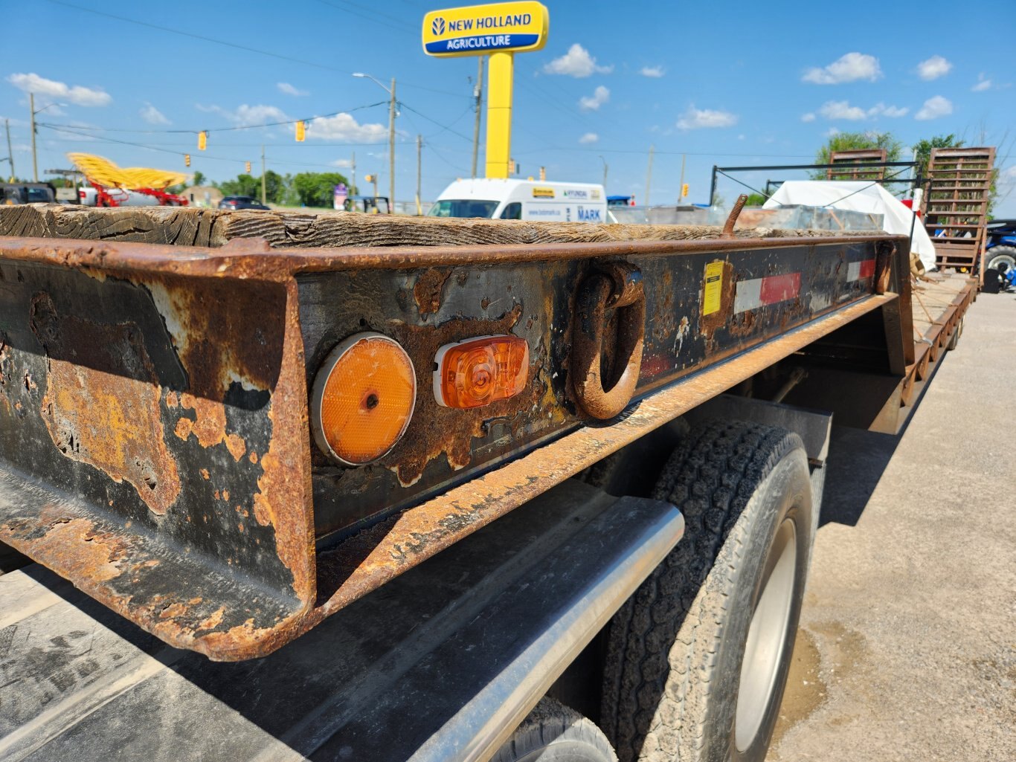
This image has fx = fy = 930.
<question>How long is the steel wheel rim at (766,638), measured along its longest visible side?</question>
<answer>0.54 meters</answer>
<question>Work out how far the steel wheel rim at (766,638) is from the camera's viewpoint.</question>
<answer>2.19 meters</answer>
